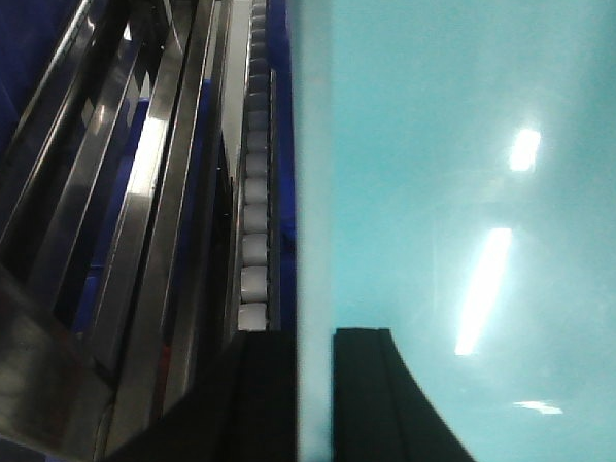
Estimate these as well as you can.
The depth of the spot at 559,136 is 20.2 centimeters.
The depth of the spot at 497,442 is 20.5 centimeters.
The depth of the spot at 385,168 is 20.8 centimeters.
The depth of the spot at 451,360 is 20.7 centimeters.
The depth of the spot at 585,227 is 20.2 centimeters.
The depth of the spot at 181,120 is 52.4 centimeters.
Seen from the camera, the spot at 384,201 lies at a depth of 21.0 centimeters.
